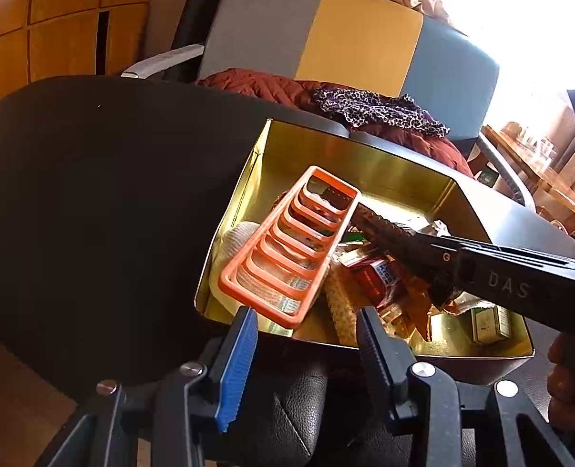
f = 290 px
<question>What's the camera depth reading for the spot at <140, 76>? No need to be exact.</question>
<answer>25 inches</answer>
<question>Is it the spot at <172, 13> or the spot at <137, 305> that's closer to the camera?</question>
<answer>The spot at <137, 305></answer>
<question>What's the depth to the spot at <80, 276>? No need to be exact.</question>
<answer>8 inches</answer>
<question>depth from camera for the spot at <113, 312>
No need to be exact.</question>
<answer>8 inches</answer>
